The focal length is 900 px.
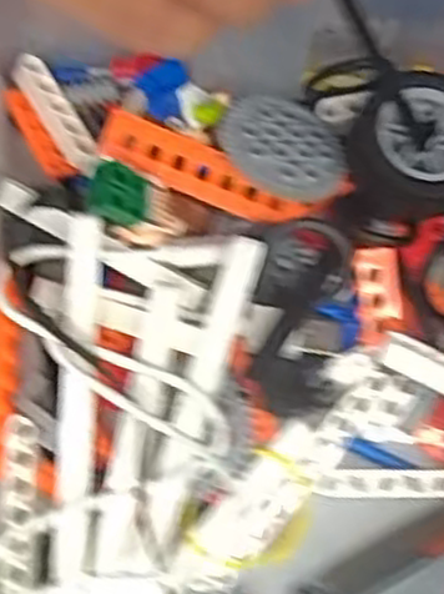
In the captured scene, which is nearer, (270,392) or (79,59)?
(270,392)

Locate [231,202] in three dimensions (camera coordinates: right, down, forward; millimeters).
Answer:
(3, -29, 278)

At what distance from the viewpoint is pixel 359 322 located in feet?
0.901

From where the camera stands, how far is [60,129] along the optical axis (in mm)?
286

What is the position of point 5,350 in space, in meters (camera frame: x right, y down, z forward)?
(-0.064, 0.016, 0.272)

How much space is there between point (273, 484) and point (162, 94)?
4.80 inches

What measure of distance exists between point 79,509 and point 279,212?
0.347ft

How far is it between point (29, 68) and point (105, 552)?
0.494 feet

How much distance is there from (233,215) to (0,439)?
0.316 feet

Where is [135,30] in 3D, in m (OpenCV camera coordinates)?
(-0.018, -0.055, 0.184)

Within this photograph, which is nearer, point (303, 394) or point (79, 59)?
point (303, 394)

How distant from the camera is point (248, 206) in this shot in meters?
0.278

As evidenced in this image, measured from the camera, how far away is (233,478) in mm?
268

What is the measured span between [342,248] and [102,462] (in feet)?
0.308

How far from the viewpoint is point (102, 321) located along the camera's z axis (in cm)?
26.1

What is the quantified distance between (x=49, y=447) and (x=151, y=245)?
0.067 m

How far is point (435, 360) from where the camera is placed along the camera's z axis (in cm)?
25.8

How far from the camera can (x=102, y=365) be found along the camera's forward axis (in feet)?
0.850

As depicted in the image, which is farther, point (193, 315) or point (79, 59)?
point (79, 59)

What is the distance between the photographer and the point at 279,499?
0.266 meters

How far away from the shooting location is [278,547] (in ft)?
0.862
